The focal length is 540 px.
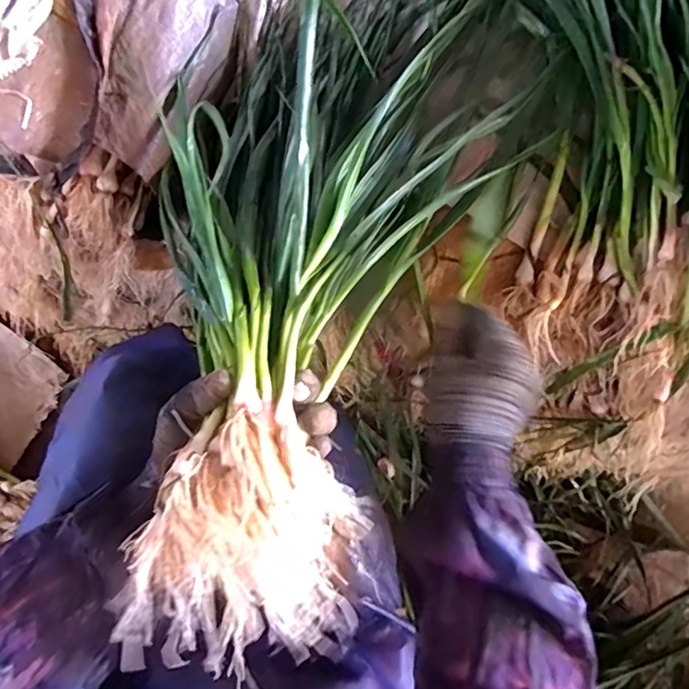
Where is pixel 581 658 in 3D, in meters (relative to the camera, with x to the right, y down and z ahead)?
(0.130, 0.173, 0.307)

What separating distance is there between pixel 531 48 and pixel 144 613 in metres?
0.537

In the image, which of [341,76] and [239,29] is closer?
[341,76]

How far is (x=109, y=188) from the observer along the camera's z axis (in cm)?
50.4

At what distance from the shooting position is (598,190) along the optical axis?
0.442 meters

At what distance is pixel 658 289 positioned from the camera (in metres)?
0.406

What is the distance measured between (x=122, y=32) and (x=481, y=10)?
34.3 centimetres

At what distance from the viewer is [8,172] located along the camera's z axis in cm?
47.6

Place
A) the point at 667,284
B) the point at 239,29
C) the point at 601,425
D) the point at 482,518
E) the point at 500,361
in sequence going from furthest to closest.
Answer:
1. the point at 239,29
2. the point at 601,425
3. the point at 667,284
4. the point at 500,361
5. the point at 482,518

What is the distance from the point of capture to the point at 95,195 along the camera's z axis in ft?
1.635

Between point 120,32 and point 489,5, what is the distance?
0.352m

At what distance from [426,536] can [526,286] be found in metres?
0.212

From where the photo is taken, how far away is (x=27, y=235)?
511mm

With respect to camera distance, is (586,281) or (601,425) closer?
(586,281)

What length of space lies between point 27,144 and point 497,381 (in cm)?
46.1

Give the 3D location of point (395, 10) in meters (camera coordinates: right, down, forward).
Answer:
(0.053, -0.343, 0.541)

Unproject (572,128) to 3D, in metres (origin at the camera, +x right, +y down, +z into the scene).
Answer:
(0.195, -0.186, 0.463)

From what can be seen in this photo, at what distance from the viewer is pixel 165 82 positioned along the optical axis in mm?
506

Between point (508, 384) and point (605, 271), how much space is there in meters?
0.146

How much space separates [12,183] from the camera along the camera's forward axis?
47.8 centimetres

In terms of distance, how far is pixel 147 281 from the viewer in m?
0.640

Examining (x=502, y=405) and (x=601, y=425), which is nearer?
(x=502, y=405)

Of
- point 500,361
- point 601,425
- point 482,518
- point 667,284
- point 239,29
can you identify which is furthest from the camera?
point 239,29
